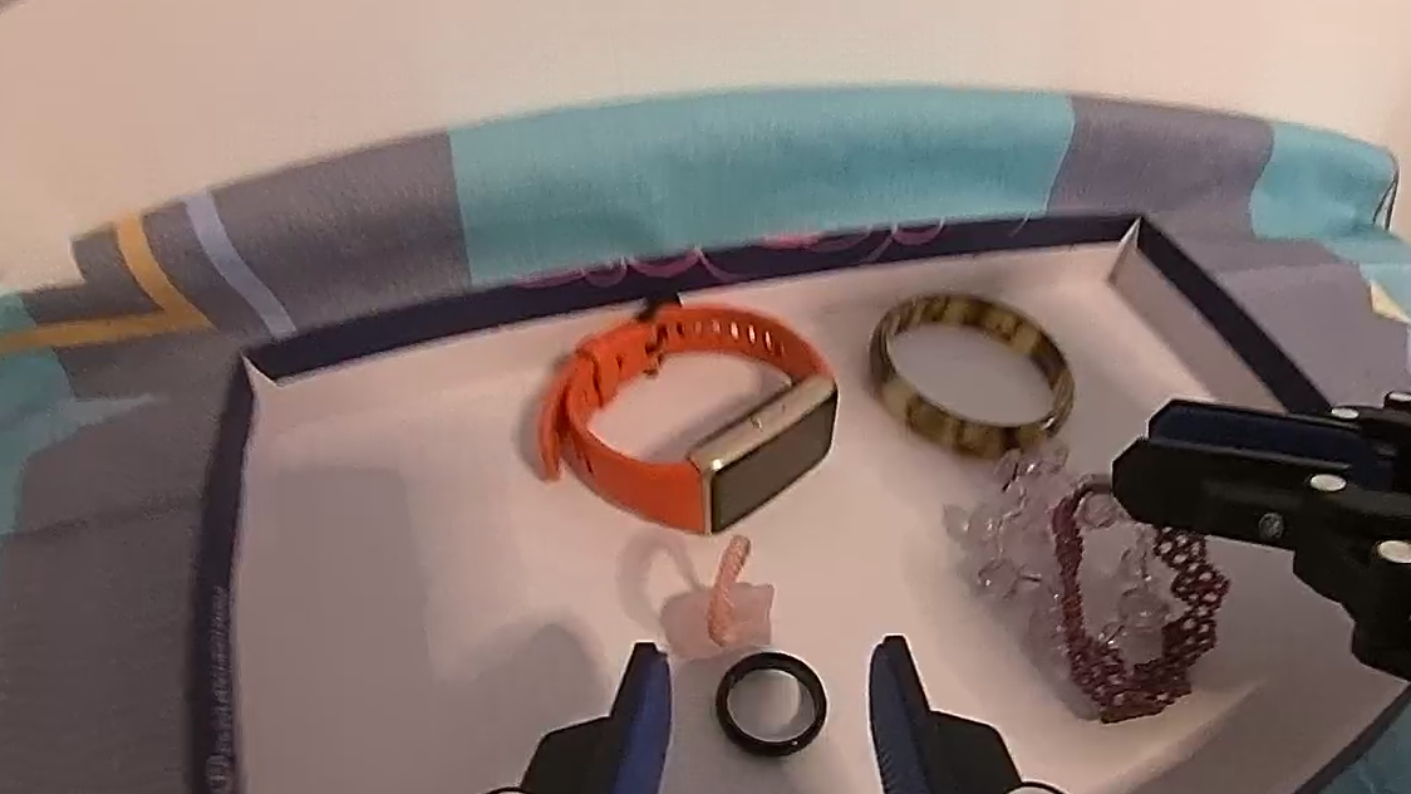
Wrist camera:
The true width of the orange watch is 6.7 centimeters.
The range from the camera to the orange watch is 16.7 centimeters.
